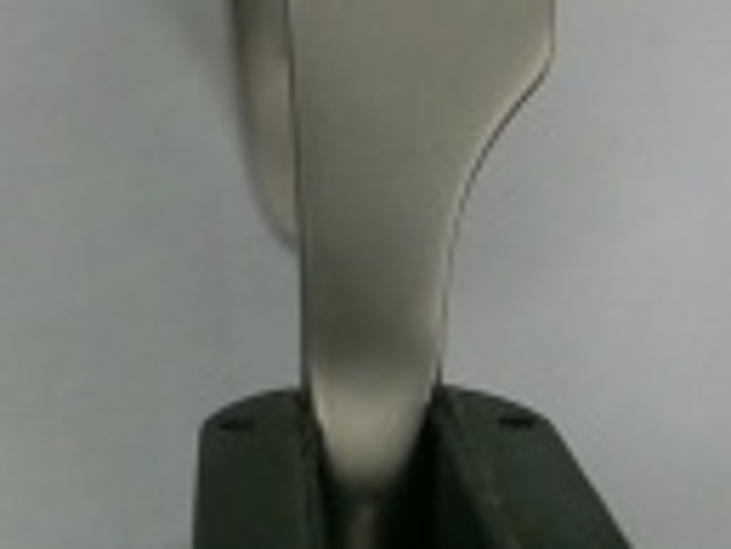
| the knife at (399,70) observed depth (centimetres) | 9 |
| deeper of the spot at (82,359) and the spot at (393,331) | spot at (82,359) |
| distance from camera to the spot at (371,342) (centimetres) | 9 |
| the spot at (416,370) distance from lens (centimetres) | 9 |
